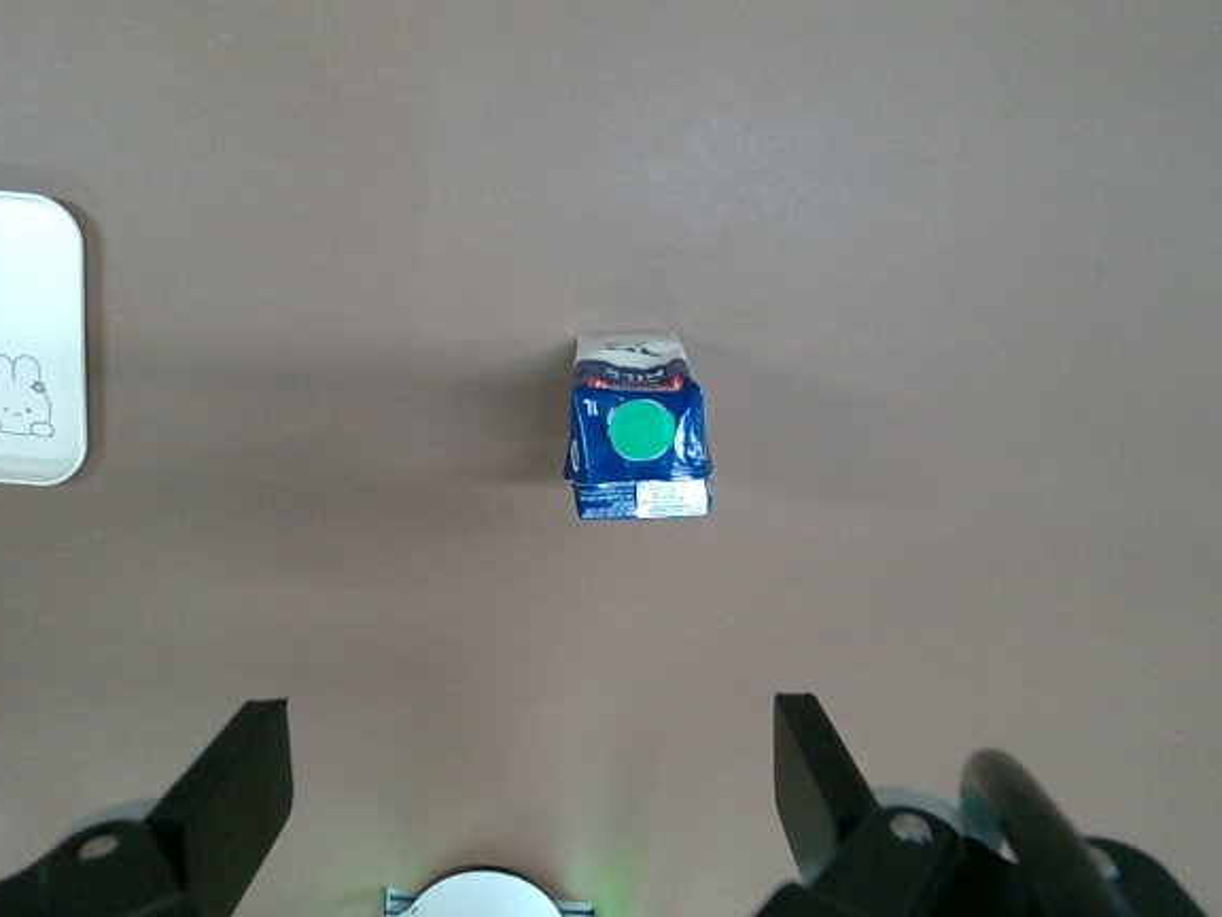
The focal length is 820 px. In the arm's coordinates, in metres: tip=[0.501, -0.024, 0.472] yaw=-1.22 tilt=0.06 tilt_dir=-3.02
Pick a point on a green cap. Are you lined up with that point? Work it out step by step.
Green cap: pixel (639, 423)
Where the gripper would land: (570, 418)
Gap right in the picture ≈ 0.039 m
Gap up in the picture ≈ -0.001 m
Picture right, in the arm's axes = (cos(yaw), sin(yaw)) = (cos(-1.22), sin(-1.22)) = (0.344, -0.939)
Picture up, in the arm's axes = (-sin(yaw), cos(yaw)) = (0.939, 0.344)
Move = gap right × picture right + gap up × picture up = 0.039 × (0.344, -0.939) + (-0.001) × (0.939, 0.344) = (0.012, -0.037) m
Target = tip + move = (0.501, -0.024) + (0.012, -0.037) = (0.513, -0.061) m
Length of the move = √(0.012² + (-0.037)²) = 0.039 m
Lined up (within 0.02 m)? 0.039 ≥ 0.02, so no
